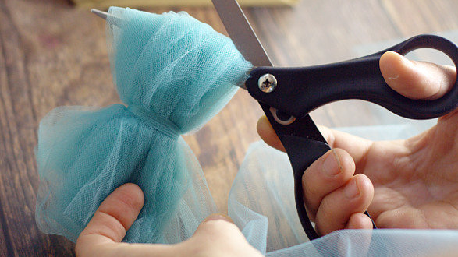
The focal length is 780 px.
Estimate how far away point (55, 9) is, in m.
0.502
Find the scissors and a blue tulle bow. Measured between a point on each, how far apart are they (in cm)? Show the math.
Scissors: pixel (315, 80), depth ≈ 38.0 cm
Blue tulle bow: pixel (141, 129), depth ≈ 38.9 cm
Gap in the image plane ≈ 8.8 cm
Depth gap = 38.9 − 38.0 = 0.9 cm
Straight-line distance = √(gap in the image plane² + depth gap²) = √(8.8² + 0.9²) = 8.8 cm
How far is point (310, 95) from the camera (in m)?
0.382
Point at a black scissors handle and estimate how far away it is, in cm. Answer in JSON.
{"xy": [357, 82], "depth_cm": 37.4}
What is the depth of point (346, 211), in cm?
37.5
